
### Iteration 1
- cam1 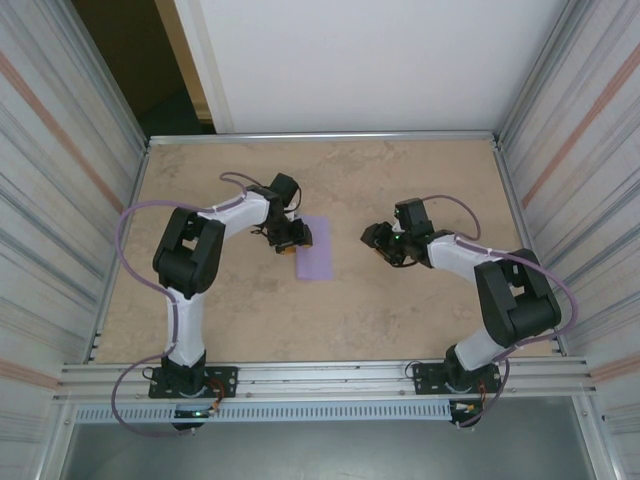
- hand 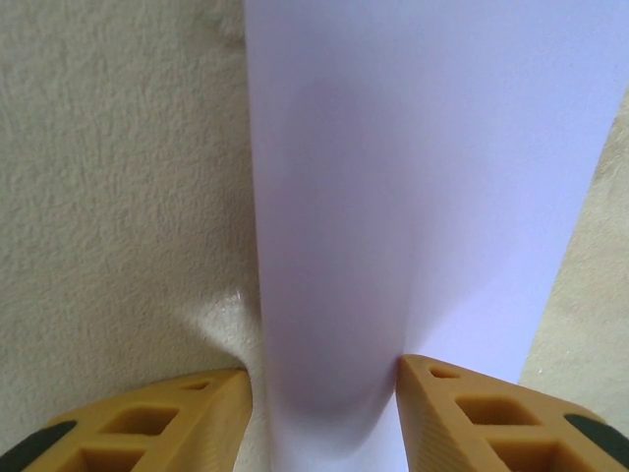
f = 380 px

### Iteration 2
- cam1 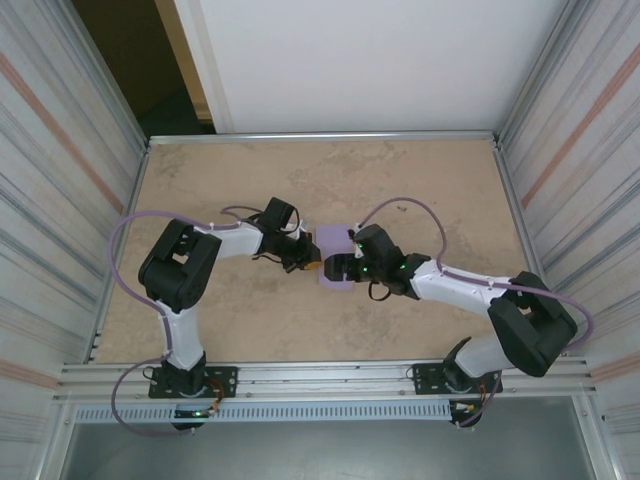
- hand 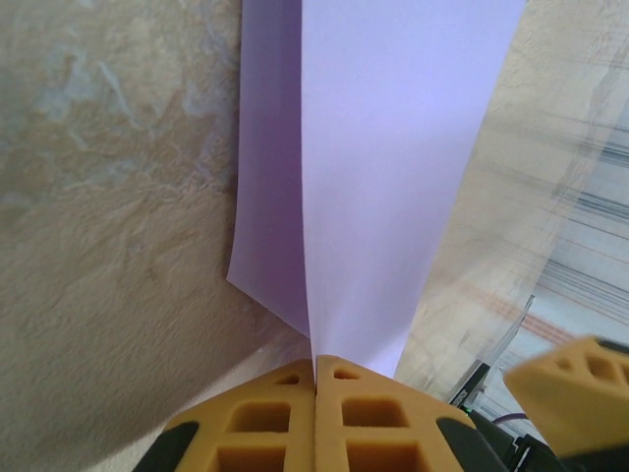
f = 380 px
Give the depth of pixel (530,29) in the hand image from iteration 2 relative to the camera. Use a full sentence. Pixel (530,29) in the hand image from iteration 2 has a depth from the camera of 14.4 centimetres.
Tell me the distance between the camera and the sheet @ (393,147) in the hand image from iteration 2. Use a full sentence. The sheet @ (393,147) in the hand image from iteration 2 appears at a camera distance of 10.4 centimetres.

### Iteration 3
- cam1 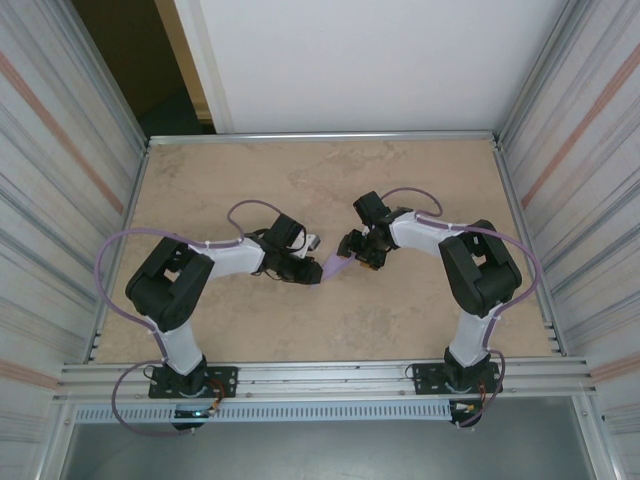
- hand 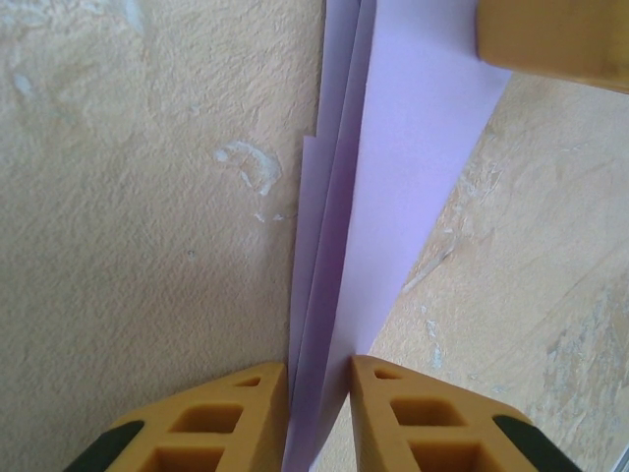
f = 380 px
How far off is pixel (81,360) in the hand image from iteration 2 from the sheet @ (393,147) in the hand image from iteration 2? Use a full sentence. distance from the sheet @ (393,147) in the hand image from iteration 2 to pixel (81,360) in the hand image from iteration 2 is roughly 8.5 centimetres
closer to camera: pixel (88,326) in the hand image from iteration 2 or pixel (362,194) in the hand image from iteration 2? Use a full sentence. In the comparison between pixel (88,326) in the hand image from iteration 2 and pixel (362,194) in the hand image from iteration 2, the closer to the camera is pixel (88,326) in the hand image from iteration 2.
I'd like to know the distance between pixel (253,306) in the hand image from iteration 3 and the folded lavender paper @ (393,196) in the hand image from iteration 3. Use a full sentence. A string stretched from pixel (253,306) in the hand image from iteration 3 to the folded lavender paper @ (393,196) in the hand image from iteration 3 would measure 4.4 centimetres.
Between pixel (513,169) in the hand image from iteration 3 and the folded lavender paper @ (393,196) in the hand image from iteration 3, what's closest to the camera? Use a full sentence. Comparing pixel (513,169) in the hand image from iteration 3 with the folded lavender paper @ (393,196) in the hand image from iteration 3, the nearer to the camera is the folded lavender paper @ (393,196) in the hand image from iteration 3.
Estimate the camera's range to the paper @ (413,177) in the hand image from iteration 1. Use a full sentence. Judging by eye, the paper @ (413,177) in the hand image from iteration 1 is 7.0 centimetres from the camera.
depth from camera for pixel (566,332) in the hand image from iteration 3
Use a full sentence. The camera is separated from pixel (566,332) in the hand image from iteration 3 by 17.4 centimetres.
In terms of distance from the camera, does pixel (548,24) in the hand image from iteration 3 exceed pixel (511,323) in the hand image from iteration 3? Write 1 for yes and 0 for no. 0
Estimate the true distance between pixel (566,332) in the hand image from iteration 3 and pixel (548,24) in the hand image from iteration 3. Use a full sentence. The segment joining pixel (566,332) in the hand image from iteration 3 and pixel (548,24) in the hand image from iteration 3 has a length of 15.5 centimetres.
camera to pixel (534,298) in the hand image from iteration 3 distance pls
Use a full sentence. Pixel (534,298) in the hand image from iteration 3 appears at a camera distance of 15.4 centimetres.
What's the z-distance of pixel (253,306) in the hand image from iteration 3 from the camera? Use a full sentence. Looking through the camera, pixel (253,306) in the hand image from iteration 3 is about 8.7 centimetres away.
